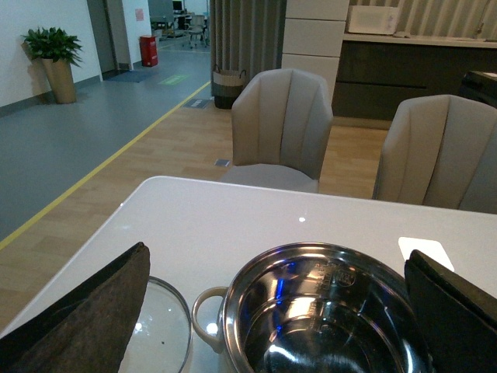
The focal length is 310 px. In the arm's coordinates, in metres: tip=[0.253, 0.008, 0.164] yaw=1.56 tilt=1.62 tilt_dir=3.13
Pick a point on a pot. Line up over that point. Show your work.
Pot: at (353, 252)
Where the gripper would land: below the image
Offset right in the image ≈ 0.134 m
Offset up in the image ≈ 0.242 m
Image right, in the arm's axes = (cos(yaw), sin(yaw)) = (cos(1.56), sin(1.56)) = (0.011, 1.000)
Image up, in the arm's axes = (-sin(yaw), cos(yaw)) = (-1.000, 0.011)
Move = offset right × image right + offset up × image up = 0.134 × (0.011, 1.000) + 0.242 × (-1.000, 0.011) = (-0.241, 0.137) m
New position = tip + move = (0.253, 0.008) + (-0.241, 0.137) = (0.012, 0.145) m
Length of the move = √((-0.241)² + 0.137²) = 0.277 m
Already lined up (within 0.02 m)? 0.277 ≥ 0.02, so no
